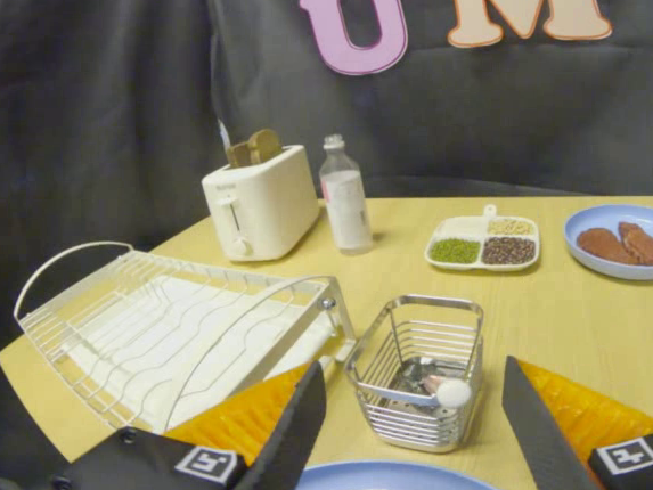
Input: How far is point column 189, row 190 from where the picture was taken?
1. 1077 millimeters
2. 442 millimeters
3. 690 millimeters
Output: 1.
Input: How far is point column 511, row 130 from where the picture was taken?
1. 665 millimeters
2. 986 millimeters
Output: 1.
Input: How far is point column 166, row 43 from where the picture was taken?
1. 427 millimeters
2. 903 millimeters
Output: 2.
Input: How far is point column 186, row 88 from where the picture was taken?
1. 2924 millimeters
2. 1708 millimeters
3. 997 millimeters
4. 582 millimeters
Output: 3.
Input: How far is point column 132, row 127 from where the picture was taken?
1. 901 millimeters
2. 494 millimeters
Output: 1.
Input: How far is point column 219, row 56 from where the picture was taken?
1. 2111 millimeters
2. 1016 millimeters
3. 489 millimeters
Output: 2.
